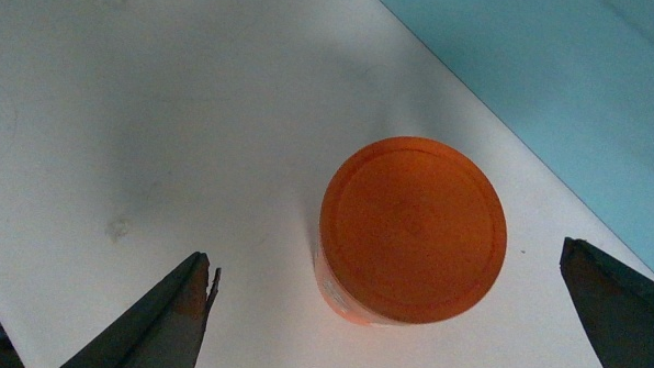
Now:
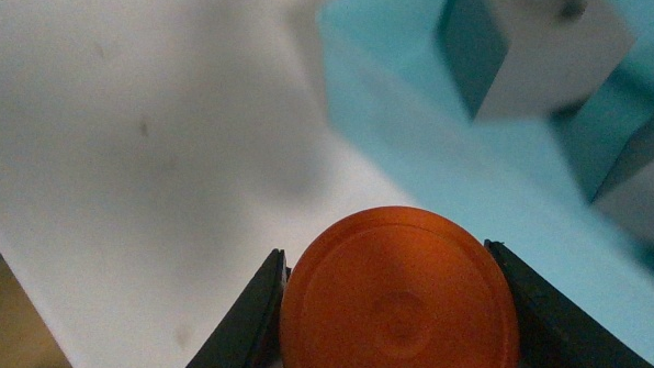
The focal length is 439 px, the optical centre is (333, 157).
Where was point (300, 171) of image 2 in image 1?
[320, 13]
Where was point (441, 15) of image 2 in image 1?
out of view
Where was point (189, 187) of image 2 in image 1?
[163, 20]
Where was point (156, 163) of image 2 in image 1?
out of view
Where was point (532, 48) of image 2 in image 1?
out of view
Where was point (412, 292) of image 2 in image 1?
moved
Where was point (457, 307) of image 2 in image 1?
moved
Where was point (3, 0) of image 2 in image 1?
out of view
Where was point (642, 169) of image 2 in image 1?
out of view
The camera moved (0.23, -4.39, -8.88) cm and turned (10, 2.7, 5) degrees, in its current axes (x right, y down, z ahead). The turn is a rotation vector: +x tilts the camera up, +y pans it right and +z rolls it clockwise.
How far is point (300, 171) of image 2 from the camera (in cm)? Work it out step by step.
Same point in image 1: (320, 13)
Lens distortion: small
Corrected for the turn = (320, 13) rotated by (-10, -2.7, -5) degrees = (291, 96)
Parallax in y = 96 - 171 = -75 px
Pixels from centre = 96 - 157 = -61 px
Depth = (focal length * move down - pixels from centre * move ahead) / parallax = (439 * (-4.39) - (-61) * (-8.88)) / (-75) = (-1927.21 - 541.68) / (-75) = -2468.89 / (-75) = 32.9 cm
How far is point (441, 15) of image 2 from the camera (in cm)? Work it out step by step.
Same point in image 1: out of view, so can't triangulate
Depth ≈ 36.5 cm
